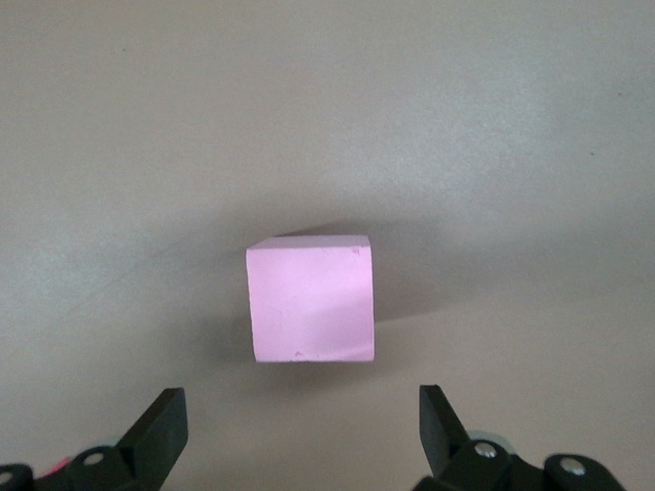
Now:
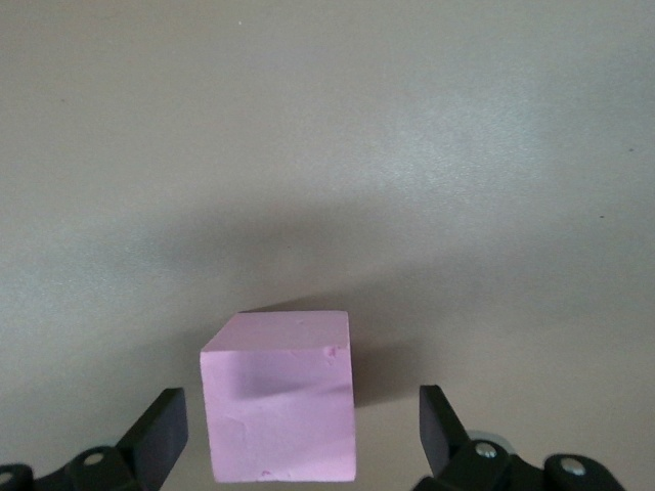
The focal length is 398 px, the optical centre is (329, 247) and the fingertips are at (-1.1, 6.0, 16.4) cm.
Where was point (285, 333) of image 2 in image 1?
[315, 243]
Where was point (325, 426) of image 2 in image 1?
[349, 314]
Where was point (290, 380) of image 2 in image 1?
[321, 275]
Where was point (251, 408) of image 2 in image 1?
[287, 298]
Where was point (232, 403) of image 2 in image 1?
[272, 293]
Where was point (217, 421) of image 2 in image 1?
[259, 309]
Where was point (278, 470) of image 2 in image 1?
[309, 351]
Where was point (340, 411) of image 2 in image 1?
[362, 302]
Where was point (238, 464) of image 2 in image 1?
[276, 346]
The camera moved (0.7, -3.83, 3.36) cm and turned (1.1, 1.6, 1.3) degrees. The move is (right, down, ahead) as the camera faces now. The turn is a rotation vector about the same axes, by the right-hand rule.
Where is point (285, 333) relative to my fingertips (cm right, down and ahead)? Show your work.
In image 1: (315, 243)
Lens distortion: small
With the camera's turn undone = (315, 243) rotated by (-1.1, -1.6, -1.3) degrees = (304, 251)
Shift in y = 251 - 333 = -82 px
Pixels from centre = 251 - 247 = 4 px
Depth = (focal length * move down - pixels from centre * move ahead) / shift = (398 * (-3.83) - 4 * 3.36) / (-82) = (-1524.34 - 13.44) / (-82) = -1537.78 / (-82) = 18.8 cm
Right of the camera = (x - centre x) * depth / focal length = (285 - 329) * 18.8 / 398 = -2.1 cm
Down from the camera = (y - centre y) * depth / focal length = (333 - 247) * 18.8 / 398 = 4.1 cm
From the fingertips = (right, down, depth) - fingertips = (-2.1, 4.1, 18.8) - (-1.1, 6.0, 16.4) = (-1.0, -1.9, 2.4) cm
If I closed now, would that point be between the fingertips? no
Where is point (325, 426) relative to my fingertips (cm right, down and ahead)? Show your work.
In image 1: (349, 314)
Lens distortion: small
With the camera's turn undone = (349, 314) rotated by (-1.1, -1.6, -1.3) degrees = (340, 321)
Shift in y = 321 - 426 = -105 px
Pixels from centre = 321 - 247 = 74 px
Depth = (focal length * move down - pixels from centre * move ahead) / shift = (398 * (-3.83) - 74 * 3.36) / (-105) = (-1524.34 - 248.64) / (-105) = -1772.98 / (-105) = 16.9 cm
Right of the camera = (x - centre x) * depth / focal length = (325 - 329) * 16.9 / 398 = -0.2 cm
Down from the camera = (y - centre y) * depth / focal length = (426 - 247) * 16.9 / 398 = 7.6 cm
From the fingertips = (right, down, depth) - fingertips = (-0.2, 7.6, 16.9) - (-1.1, 6.0, 16.4) = (0.9, 1.6, 0.5) cm
If I closed now, would that point be between the fingertips? maybe
